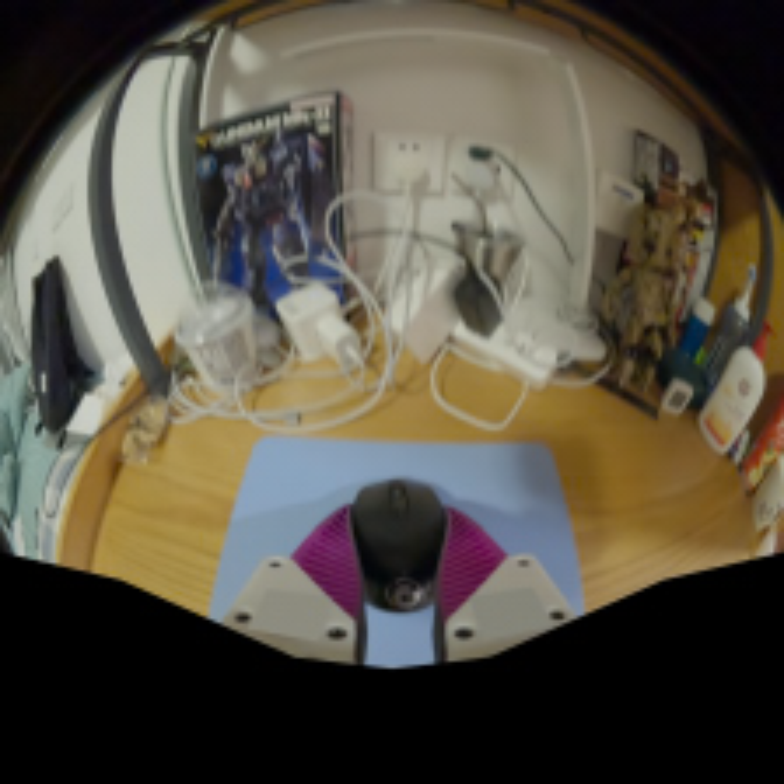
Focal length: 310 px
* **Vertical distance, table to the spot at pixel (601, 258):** 10.5 cm.
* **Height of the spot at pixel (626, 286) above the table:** 10.3 cm.
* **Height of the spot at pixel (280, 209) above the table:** 16.4 cm.
